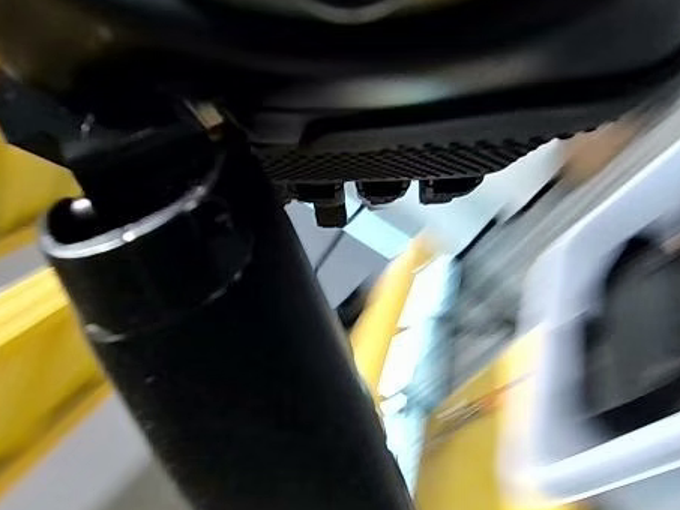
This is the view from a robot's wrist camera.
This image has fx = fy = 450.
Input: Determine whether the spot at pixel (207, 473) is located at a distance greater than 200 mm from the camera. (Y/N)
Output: N
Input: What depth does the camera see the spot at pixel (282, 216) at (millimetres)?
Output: The spot at pixel (282, 216) sits about 70 mm away.
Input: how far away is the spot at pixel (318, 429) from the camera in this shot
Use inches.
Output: I'd estimate 3.0 in.
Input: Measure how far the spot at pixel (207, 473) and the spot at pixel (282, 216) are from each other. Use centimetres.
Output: Estimated: 4.6 cm.
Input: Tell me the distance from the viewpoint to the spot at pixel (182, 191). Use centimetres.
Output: That's 6.1 cm.
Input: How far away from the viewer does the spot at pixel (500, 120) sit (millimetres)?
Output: I'd say 66 mm.
